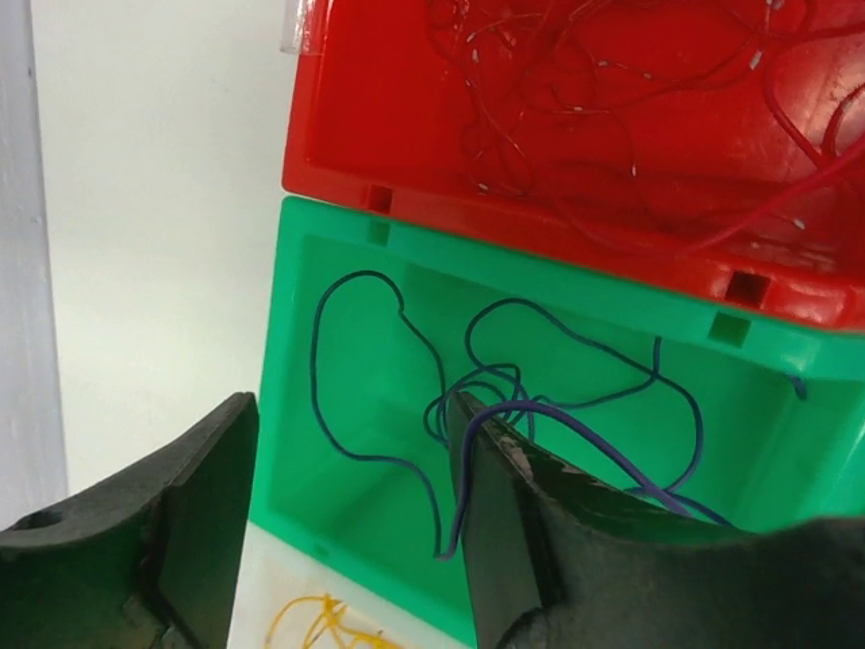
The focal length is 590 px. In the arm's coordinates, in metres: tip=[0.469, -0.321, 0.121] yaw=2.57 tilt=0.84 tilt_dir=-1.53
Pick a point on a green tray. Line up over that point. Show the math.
Green tray: at (810, 459)
Where the gripper would land: (489, 324)
Error right in the picture ≈ 0.103 m
Error up in the picture ≈ -0.019 m
Picture right, in the arm's axes = (cos(yaw), sin(yaw)) = (cos(2.57), sin(2.57)) = (-0.841, 0.541)
Picture up, in the arm's axes = (-sin(yaw), cos(yaw)) = (-0.541, -0.841)
Move = error right * picture right + error up * picture up = 0.103 * (-0.841, 0.541) + (-0.019) * (-0.541, -0.841) = (-0.076, 0.072) m
Target = tip + move = (0.469, -0.321) + (-0.076, 0.072) = (0.393, -0.249) m
Length of the move = sqrt((-0.076)^2 + 0.072^2) = 0.105 m
Lined up before moving (within 0.02 m)? 0.105 >= 0.02, so no
